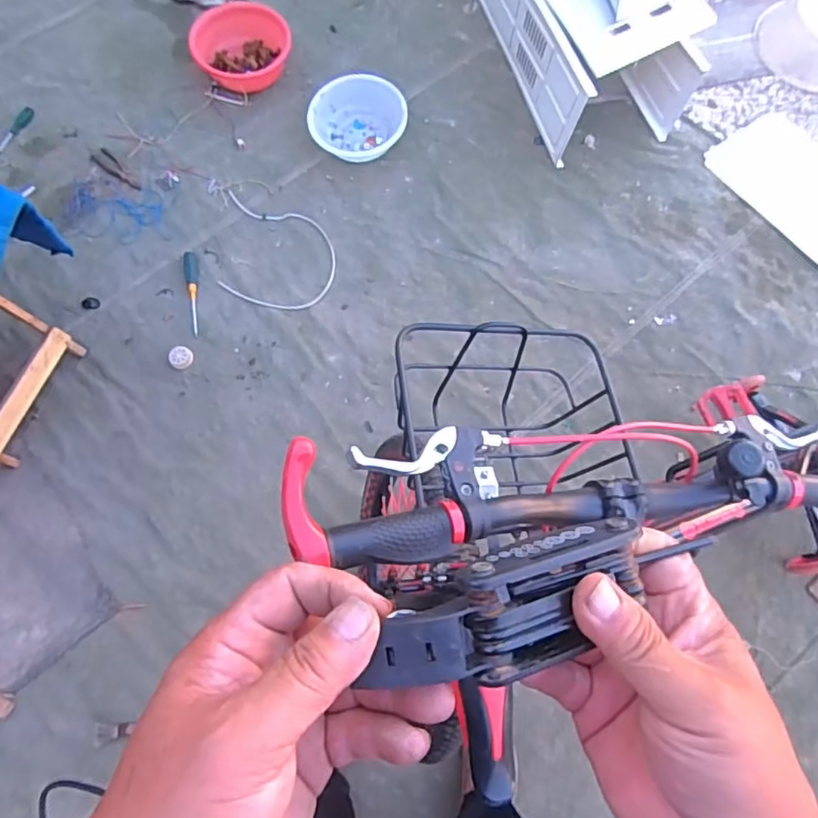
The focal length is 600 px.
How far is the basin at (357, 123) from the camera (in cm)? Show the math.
Opposite edges: (306, 118), (408, 118)
True size across the view ≈ 25.0 cm
Size in pixels = 408 - 306 = 102 px
Distance from the camera = focal length * true size / size in pixels = 600 * 25.0 / 102 = 147.1 cm
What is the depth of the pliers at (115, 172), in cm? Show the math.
Opposite edges: (95, 152), (139, 190)
True size across the view ≈ 14.0 cm
Size in pixels = sqrt((139 - 95)^2 + (190 - 152)^2) = 58 px
Distance from the camera = focal length * true size / size in pixels = 600 * 14.0 / 58 = 144.8 cm
